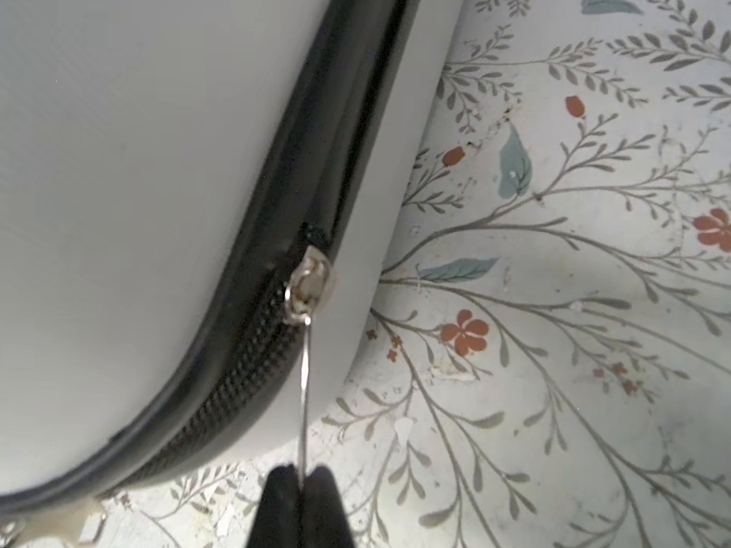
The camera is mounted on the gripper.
1. Need to know the nearer one: the slider @ (310, 287) or the surface at (615, 435).
slider @ (310, 287)
2. Of the surface at (529, 273) and the surface at (712, 516), is the latter farther from the camera?
no
3. Can you estimate how far the surface at (529, 273) is from the slider @ (310, 287), in cm? Number only.
11.9
4. What distance is the surface at (375, 404) from the camera at, in cm? Number only.
20.0
5. Where along the depth axis is the surface at (1, 540), counting from the camera, in cm? Number only.
21.9
